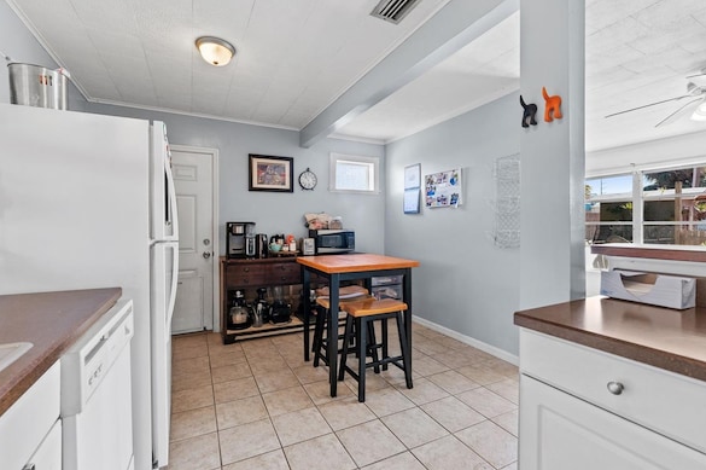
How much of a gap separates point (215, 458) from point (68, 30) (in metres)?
2.73

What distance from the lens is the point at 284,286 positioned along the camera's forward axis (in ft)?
13.3

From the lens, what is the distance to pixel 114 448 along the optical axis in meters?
1.13

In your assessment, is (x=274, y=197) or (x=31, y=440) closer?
(x=31, y=440)

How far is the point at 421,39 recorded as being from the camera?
1.92 meters

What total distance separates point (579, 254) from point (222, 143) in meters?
3.65

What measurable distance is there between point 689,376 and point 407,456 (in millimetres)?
1444

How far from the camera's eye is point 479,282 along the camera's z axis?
3.23 metres

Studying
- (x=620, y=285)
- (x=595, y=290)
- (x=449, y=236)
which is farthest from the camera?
(x=595, y=290)

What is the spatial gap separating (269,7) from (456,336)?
334cm

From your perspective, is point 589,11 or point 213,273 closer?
point 589,11

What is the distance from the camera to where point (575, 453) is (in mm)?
906

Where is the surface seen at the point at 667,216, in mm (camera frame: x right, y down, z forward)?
(4485, -265, 4664)

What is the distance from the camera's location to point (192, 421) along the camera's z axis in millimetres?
2027

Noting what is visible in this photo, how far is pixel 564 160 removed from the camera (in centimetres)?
122

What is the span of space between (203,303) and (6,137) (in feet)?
9.27

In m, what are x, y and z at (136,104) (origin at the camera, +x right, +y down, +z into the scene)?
(-2.27, -1.37, 3.27)

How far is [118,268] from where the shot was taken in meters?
1.35

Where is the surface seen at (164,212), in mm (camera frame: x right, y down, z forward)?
(-927, -115, 1554)

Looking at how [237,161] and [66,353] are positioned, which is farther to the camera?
[237,161]

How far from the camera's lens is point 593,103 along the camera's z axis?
332cm

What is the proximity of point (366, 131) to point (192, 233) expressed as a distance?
250cm

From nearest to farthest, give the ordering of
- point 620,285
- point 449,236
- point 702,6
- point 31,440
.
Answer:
1. point 31,440
2. point 620,285
3. point 702,6
4. point 449,236
